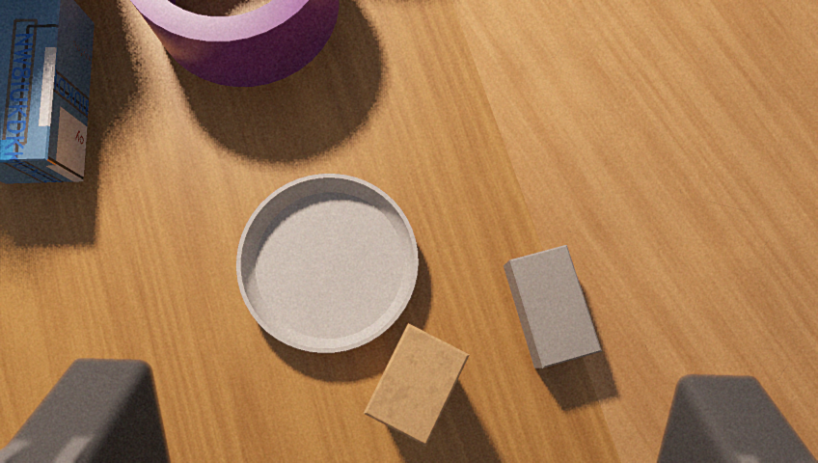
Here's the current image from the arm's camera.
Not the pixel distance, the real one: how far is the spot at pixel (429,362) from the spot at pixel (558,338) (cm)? 9.9
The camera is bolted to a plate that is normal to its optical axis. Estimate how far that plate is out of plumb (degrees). 78
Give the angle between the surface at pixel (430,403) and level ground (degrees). 0
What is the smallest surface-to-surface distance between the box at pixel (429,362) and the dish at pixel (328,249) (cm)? 0.7
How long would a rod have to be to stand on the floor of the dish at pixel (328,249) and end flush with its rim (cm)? 1.0
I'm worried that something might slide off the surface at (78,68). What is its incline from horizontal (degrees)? 90
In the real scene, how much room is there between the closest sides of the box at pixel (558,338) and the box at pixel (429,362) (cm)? 3.9
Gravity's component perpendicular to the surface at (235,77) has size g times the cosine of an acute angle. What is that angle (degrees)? 90
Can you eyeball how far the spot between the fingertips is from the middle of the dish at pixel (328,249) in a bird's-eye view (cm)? 6.5
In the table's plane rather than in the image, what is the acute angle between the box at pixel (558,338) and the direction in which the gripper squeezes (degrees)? 73
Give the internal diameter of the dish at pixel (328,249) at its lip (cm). 8.2
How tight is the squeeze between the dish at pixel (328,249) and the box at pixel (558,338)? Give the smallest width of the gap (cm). 4.3
